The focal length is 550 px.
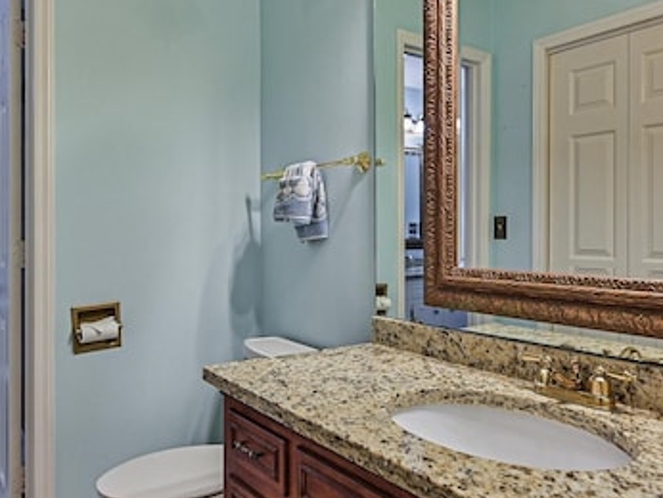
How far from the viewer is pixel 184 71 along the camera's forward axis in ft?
6.89

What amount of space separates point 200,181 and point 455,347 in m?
1.21

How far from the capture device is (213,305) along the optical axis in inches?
86.9

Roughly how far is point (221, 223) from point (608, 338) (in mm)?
1472

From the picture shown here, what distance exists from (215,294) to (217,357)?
0.84 ft

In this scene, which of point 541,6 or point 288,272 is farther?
point 288,272

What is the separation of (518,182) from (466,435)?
612 millimetres

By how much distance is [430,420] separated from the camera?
1199 mm

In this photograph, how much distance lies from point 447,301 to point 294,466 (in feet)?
2.11

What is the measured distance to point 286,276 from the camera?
2.16 m

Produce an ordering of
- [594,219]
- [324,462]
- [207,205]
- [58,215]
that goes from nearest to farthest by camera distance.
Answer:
[324,462] < [594,219] < [58,215] < [207,205]

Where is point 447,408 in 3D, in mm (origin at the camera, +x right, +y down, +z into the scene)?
(244, 344, 1223)

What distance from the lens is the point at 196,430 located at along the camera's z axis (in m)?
2.20

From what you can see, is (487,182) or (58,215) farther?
(58,215)

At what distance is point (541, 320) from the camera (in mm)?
1306

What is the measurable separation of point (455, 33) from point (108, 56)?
3.99 feet

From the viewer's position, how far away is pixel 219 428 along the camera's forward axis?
88.8 inches

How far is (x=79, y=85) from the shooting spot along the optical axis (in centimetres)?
186

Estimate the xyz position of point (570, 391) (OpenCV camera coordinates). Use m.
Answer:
(0.48, 0.29, 1.17)

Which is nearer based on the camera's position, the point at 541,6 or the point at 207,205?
the point at 541,6

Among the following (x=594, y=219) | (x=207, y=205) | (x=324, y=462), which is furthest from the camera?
(x=207, y=205)

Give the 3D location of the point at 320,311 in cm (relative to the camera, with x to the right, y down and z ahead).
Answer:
(-5, 22, 198)

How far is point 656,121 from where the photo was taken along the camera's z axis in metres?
1.14
